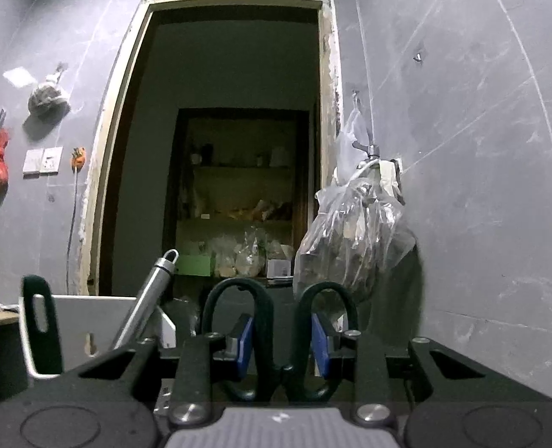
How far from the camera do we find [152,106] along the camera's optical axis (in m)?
2.078

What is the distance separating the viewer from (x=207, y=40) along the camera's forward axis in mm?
1686

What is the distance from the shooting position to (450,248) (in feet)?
1.529

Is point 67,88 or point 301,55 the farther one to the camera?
point 301,55

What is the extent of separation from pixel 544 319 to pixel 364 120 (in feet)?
2.415

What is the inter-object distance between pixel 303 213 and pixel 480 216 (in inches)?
65.21

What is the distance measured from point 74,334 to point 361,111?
895mm

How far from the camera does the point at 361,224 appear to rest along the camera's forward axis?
54.0cm

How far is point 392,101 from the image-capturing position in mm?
717

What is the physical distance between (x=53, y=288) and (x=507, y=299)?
107.0cm

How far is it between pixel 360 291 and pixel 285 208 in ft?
5.261

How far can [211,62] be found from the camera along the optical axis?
6.263ft

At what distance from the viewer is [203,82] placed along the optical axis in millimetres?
2119

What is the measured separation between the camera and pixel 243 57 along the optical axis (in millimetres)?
1862

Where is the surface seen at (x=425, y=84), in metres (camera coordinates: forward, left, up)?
(0.544, -0.299, 0.288)

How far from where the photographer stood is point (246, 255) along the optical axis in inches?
81.35

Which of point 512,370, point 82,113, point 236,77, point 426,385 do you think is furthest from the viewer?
point 236,77

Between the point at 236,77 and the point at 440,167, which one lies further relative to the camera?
the point at 236,77

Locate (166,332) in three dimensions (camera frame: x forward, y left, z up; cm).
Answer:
(22.2, 8.4, -8.2)

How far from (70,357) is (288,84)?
2.236 meters

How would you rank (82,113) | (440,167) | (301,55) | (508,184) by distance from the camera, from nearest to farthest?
(508,184) → (440,167) → (82,113) → (301,55)

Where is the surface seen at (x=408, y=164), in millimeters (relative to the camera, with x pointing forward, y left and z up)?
(639, -288, 134)
